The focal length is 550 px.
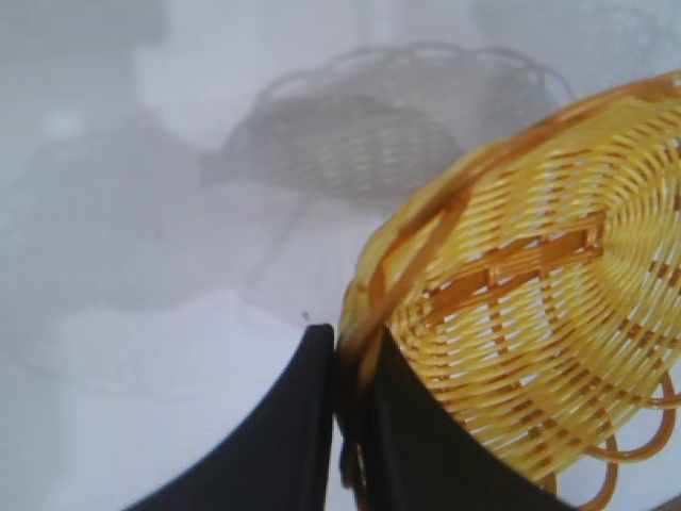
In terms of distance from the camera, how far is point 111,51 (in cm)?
19.9

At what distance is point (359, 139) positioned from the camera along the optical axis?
9.40 inches

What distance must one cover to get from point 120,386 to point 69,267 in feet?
0.189

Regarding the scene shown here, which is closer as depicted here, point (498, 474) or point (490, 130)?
point (498, 474)

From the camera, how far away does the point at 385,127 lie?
24.1cm

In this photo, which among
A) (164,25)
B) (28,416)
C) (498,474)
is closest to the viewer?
(498,474)

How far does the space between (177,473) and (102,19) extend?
198 millimetres

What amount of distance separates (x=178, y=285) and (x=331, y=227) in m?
0.070

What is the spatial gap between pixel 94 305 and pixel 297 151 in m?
0.104

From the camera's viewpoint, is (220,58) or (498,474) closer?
(498,474)

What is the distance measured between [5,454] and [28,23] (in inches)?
6.74

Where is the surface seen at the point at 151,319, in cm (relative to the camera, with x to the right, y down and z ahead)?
(-8.3, 3.3, 23.3)

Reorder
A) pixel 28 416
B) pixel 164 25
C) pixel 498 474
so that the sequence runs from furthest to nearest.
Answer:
pixel 28 416, pixel 164 25, pixel 498 474

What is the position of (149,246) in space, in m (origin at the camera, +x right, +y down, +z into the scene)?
(-0.080, 0.002, 0.224)

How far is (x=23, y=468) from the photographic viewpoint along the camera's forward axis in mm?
235

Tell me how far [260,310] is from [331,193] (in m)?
0.062

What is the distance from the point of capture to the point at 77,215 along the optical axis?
212 mm

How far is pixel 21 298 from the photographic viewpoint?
214mm

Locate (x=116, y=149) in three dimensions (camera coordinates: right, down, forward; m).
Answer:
(-0.087, -0.035, 0.209)

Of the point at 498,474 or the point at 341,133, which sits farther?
the point at 341,133

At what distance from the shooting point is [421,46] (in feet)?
0.772

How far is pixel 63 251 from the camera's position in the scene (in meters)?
0.214

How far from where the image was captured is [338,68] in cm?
22.7
